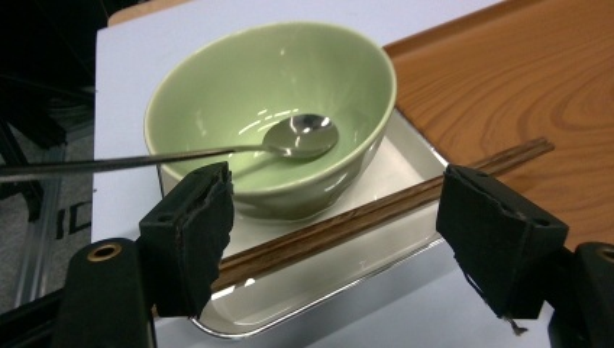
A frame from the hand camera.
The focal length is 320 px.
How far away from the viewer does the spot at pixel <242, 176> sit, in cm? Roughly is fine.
19 centimetres
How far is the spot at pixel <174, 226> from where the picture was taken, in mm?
65 millimetres
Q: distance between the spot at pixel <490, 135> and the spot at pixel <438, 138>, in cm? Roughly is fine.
3 centimetres
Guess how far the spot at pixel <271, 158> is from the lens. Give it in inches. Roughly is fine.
8 inches
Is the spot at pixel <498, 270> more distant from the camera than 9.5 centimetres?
no
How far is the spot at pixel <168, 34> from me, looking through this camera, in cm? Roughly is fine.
34 centimetres
